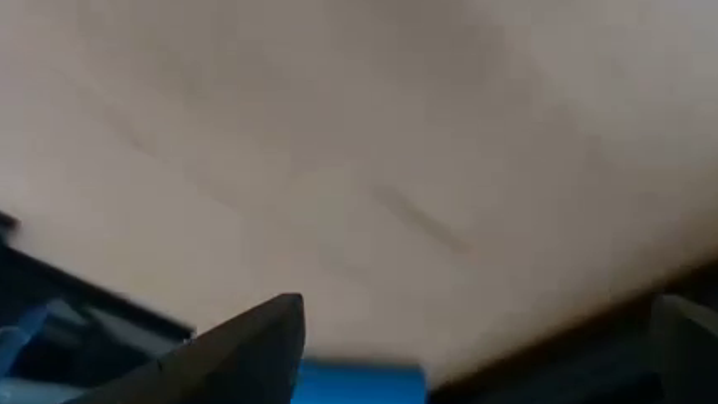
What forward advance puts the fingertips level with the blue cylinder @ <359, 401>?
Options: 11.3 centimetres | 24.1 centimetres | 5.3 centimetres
11.3 centimetres
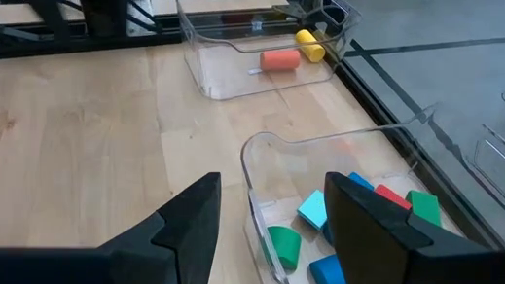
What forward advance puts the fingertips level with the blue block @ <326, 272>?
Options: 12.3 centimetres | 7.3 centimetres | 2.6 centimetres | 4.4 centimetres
12.3 centimetres
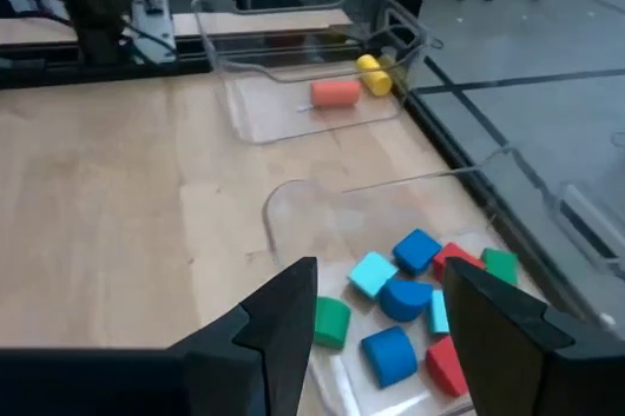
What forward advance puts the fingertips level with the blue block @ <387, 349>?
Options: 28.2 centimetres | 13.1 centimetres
13.1 centimetres
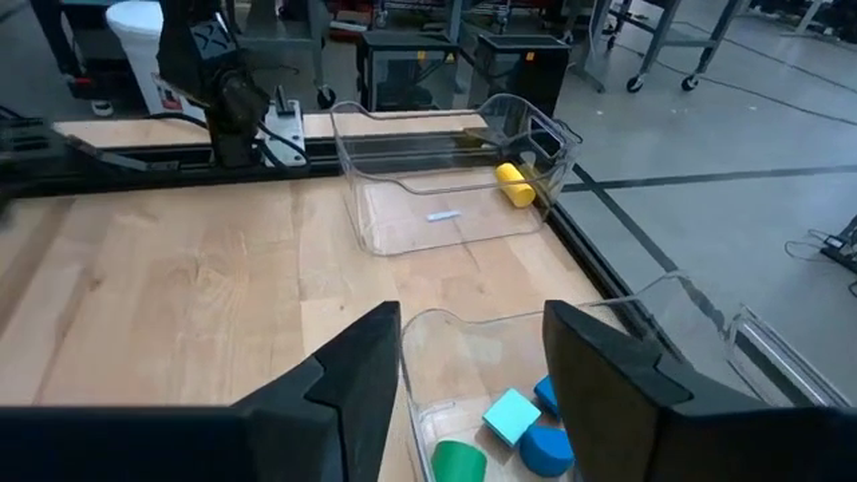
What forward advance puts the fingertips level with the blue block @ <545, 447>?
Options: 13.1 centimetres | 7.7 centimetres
13.1 centimetres
